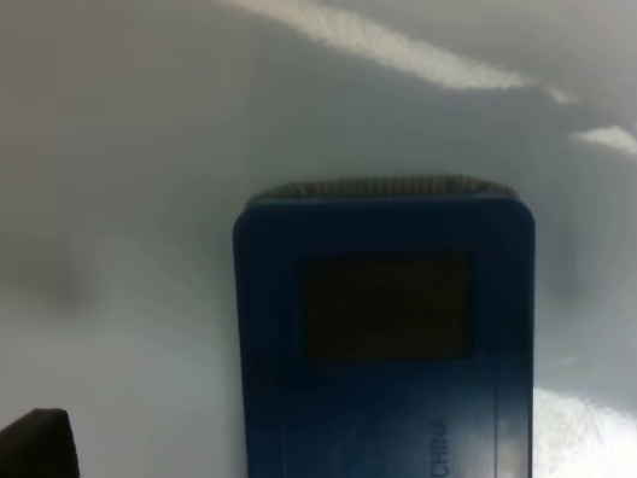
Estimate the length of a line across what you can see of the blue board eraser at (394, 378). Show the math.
True size ~ 5.3 cm
Endpoints: (243, 378), (531, 378)
Apparent size = 531 - 243 = 288 px
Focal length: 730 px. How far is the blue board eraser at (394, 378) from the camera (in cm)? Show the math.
Distance from the camera = focal length * true size / apparent size = 730 * 5.3 / 288 = 13.4 cm
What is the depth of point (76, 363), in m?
0.16
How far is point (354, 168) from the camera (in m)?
0.15
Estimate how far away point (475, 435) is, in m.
0.14
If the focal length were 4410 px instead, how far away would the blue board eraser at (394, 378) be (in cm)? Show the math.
Distance from the camera = focal length * true size / apparent size = 4410 * 5.3 / 288 = 81.2 cm
